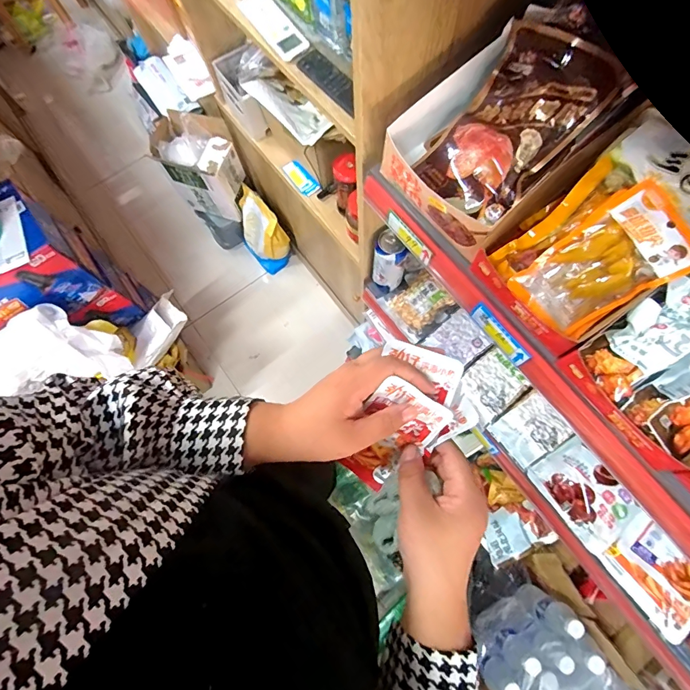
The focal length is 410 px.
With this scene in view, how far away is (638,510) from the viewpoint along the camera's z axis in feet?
2.42

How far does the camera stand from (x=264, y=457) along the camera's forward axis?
0.34 m

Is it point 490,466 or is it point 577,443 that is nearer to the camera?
point 577,443

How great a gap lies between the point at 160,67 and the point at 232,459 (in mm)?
1573

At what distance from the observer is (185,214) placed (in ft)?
5.83

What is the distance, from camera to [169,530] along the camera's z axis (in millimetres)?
227

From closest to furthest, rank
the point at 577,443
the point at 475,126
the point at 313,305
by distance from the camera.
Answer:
1. the point at 475,126
2. the point at 577,443
3. the point at 313,305

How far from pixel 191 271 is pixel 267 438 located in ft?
4.72

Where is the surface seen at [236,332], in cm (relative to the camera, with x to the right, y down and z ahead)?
(-39.9, -4.8, 151.5)

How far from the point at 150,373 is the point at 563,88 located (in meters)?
0.52

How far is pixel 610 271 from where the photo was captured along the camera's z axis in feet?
1.38

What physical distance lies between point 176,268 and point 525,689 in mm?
1641

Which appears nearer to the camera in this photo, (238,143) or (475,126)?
(475,126)

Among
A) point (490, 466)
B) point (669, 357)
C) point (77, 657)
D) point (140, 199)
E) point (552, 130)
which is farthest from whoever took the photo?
point (140, 199)

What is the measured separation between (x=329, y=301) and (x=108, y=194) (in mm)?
1133

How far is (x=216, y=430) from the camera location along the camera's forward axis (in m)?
0.34

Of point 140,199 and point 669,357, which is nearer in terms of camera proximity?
point 669,357

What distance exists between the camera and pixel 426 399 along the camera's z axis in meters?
0.34

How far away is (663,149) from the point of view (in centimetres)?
41.1

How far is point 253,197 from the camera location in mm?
1381

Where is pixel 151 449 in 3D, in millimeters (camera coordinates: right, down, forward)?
(-153, 83, 325)

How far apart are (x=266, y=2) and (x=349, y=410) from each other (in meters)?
0.64

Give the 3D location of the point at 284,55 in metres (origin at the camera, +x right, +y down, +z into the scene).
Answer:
(-0.088, -0.422, 0.598)
